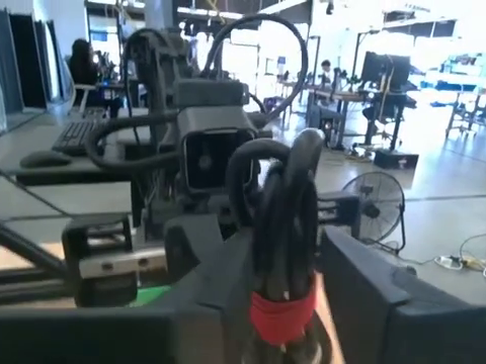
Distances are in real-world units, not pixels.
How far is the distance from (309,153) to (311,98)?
5526 millimetres

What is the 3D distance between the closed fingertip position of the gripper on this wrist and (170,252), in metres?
0.098

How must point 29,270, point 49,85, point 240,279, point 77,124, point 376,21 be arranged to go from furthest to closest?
point 49,85 > point 376,21 > point 77,124 > point 29,270 > point 240,279

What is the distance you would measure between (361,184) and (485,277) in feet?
3.336

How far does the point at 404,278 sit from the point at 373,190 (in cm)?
245.2

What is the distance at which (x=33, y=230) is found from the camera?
8.051ft

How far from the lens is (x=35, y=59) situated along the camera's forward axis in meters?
5.153

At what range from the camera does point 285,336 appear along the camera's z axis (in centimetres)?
12.3

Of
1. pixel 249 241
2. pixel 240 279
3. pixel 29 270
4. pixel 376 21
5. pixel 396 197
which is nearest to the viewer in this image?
pixel 240 279

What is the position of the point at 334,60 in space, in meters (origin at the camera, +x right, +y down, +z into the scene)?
(1.470, -1.949, 5.194)

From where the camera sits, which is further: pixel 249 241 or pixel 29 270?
pixel 29 270

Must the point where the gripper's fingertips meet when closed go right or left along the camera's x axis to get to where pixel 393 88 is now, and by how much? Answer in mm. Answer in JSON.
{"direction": "right", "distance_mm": 2019}

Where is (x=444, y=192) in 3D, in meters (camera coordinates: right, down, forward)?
(2.264, 0.119, 3.564)

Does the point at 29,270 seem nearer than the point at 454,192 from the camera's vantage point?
Yes

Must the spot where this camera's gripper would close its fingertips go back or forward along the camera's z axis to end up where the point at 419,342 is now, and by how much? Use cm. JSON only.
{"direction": "back", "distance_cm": 5.6}

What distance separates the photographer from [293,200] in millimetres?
103

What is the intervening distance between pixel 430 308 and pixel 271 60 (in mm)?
5141

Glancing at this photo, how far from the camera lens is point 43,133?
453.9cm

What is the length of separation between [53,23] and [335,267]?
6352mm

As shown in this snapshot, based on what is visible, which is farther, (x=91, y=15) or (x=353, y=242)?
(x=91, y=15)

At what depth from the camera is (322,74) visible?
16.953 ft

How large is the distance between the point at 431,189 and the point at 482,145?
2.477 meters

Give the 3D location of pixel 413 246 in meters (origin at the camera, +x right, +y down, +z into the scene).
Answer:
(1.316, 0.495, 2.465)

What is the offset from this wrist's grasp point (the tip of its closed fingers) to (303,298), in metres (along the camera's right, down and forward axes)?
(0.006, 0.024, 0.010)

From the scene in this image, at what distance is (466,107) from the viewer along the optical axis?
5067mm

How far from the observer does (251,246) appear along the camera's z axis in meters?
0.095

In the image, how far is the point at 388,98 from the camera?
14.519 ft
